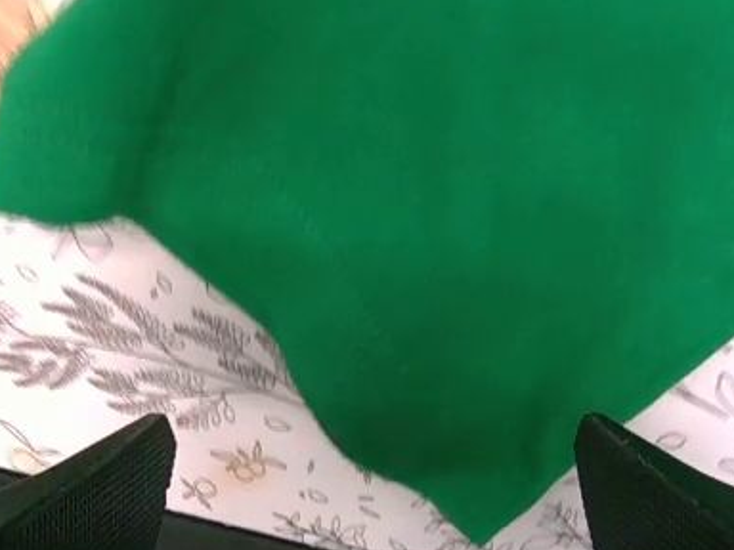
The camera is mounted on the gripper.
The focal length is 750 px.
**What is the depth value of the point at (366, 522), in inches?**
Maybe 7.6 in.

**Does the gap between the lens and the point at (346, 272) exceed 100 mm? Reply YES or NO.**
YES

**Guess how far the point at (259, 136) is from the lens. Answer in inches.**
The camera is 6.2 in from the point at (259, 136).

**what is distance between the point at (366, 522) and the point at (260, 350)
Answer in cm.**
Roughly 5.5 cm in a straight line.

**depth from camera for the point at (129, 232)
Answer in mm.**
About 173 mm.

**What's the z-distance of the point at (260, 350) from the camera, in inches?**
Its depth is about 7.1 in.

